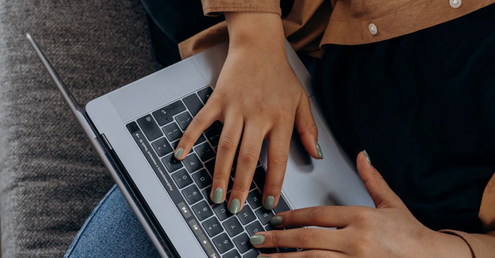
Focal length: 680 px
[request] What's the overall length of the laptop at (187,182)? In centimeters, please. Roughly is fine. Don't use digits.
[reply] thirty-eight centimetres
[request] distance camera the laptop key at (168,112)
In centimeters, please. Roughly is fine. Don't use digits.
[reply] sixty-nine centimetres
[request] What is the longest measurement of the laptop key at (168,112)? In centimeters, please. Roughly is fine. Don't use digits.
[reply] three centimetres
